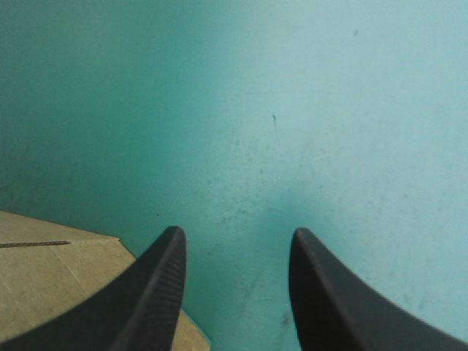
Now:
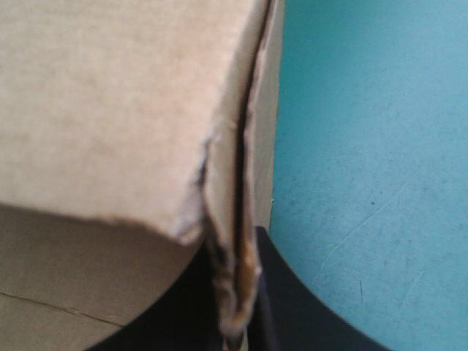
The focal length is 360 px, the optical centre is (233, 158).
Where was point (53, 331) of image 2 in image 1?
out of view
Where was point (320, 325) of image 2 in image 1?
on the gripper
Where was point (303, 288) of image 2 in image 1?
on the gripper
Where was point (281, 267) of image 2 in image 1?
on the gripper
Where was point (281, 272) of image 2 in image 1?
on the gripper
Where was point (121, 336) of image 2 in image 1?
on the gripper
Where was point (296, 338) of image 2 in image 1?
on the gripper
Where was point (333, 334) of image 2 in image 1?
on the gripper
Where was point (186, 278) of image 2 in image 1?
on the gripper
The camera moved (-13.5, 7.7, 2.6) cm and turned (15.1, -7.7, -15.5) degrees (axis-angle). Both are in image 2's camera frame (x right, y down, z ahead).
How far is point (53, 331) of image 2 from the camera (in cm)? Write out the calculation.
In image 1: out of view, so can't triangulate
Depth by eye ≈ 22.6 cm
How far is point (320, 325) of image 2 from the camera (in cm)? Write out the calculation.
In image 1: it moves with the camera, so can't triangulate
Depth by eye ≈ 6.8 cm
